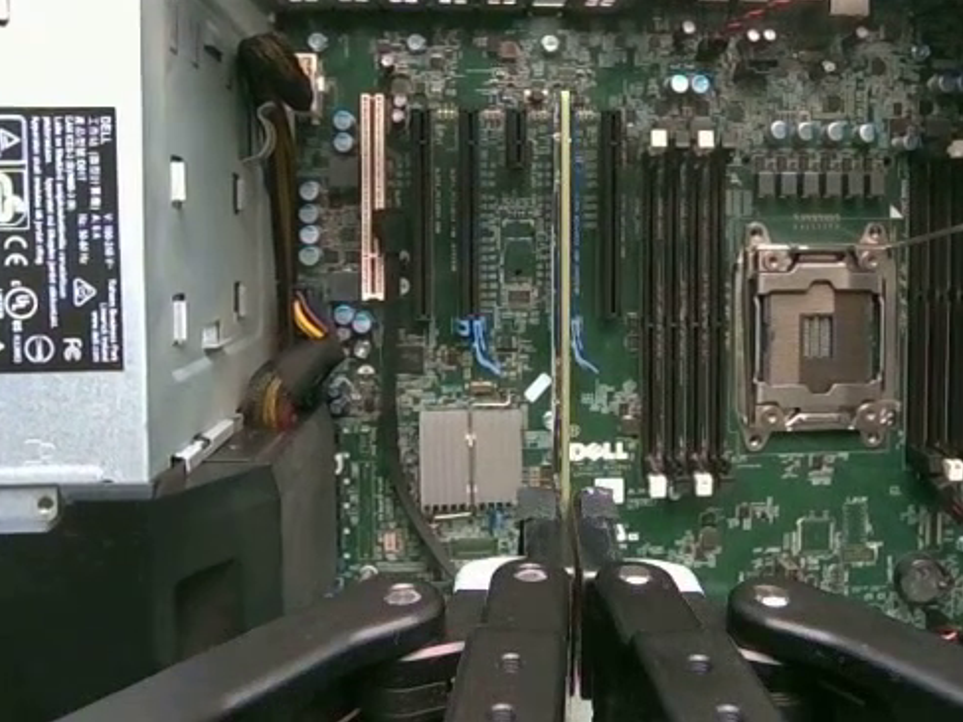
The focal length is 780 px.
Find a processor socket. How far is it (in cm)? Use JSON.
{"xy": [817, 303], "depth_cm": 35.1}
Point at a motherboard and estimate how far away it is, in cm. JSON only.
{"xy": [653, 299], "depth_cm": 34.6}
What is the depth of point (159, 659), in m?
0.19
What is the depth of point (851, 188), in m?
0.35
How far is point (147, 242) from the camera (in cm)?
19.3
